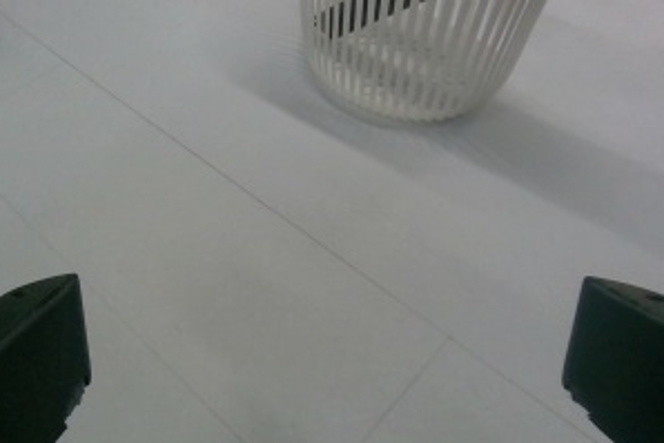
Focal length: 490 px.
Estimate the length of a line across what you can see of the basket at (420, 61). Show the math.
Physical size ~ 11.5 cm
Edges: (306, 61), (515, 61)
Size in the image = 515 - 306 = 209 px
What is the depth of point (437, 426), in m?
0.193
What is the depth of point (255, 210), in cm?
25.3
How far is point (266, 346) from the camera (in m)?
0.214
